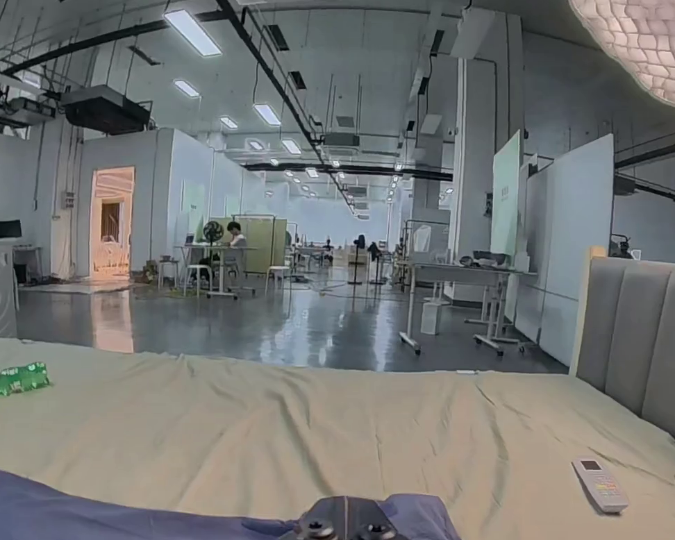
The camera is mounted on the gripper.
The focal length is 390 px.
The spot at pixel 273,349 appears at a camera distance of 3.1 metres.
distance from the spot at pixel 60,62 to the spot at pixel 223,172 is roughly 4.0 metres
The picture puts the spot at pixel 60,62 at a depth of 5.6 metres.
The estimated depth of the spot at pixel 328,250 from the camera is 7.1 metres.
From the spot at pixel 328,250 to the spot at pixel 365,241 it is 0.7 metres.
The depth of the spot at pixel 223,172 is 7.4 metres.
The camera is separated from the spot at pixel 564,241 by 3.0 metres.
